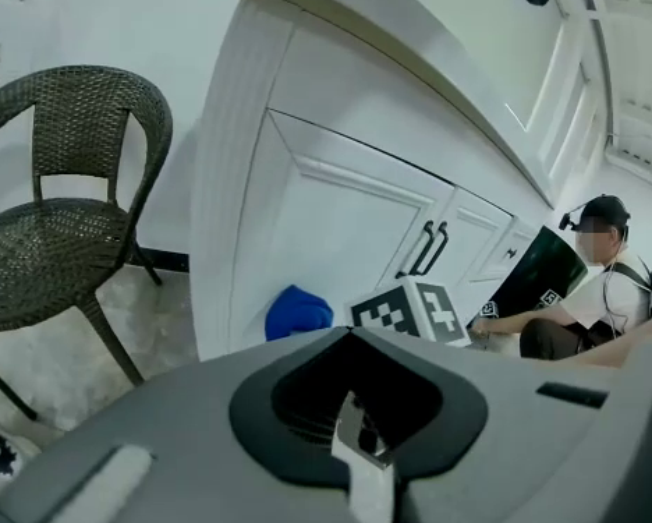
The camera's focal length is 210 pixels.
From where this photo was taken, how far away is the cloth seen at (298,314) (centimeters)? A rough figure will do. Reply in plain English.
Somewhere near 27 cm.
I'd like to know the distance between the cloth seen at (298,314) and point (365,180). (Unit: centimeters) A rough figure will do. Reply in plain English.
19 cm or so.
what depth is point (365,180) at
(Unit: centimeters) A rough figure will do. Reply in plain English.
23 cm, roughly.
Compared with point (183,208), is point (411,321) farther from the camera? Answer yes or no.
No
Straight-line distance, point (183,208) to point (456,335) (centimeters)? A rough figure will do. Reply in plain English.
About 75 cm.
is point (456,335) nearer to camera compared to point (392,145)
Answer yes or no.
Yes
Let me check the distance from point (269,275) to point (477,211). (Unit: centimeters) A rough figure will do. Reply in plain English.
About 39 cm.
